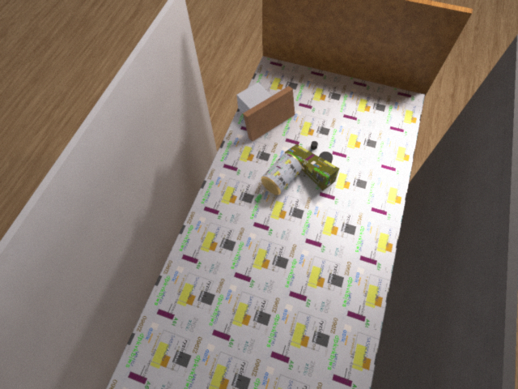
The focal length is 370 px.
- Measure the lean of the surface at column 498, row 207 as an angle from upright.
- 0°.
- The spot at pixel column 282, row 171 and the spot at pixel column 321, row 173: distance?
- 11.1 centimeters.
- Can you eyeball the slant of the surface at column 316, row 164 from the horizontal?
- 24°.
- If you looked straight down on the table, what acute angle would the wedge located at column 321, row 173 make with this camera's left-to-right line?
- 52°.
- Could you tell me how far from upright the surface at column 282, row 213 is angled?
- 90°.
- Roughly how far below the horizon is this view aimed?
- 63°.
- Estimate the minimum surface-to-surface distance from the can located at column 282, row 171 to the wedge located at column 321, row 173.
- 1.3 centimeters.
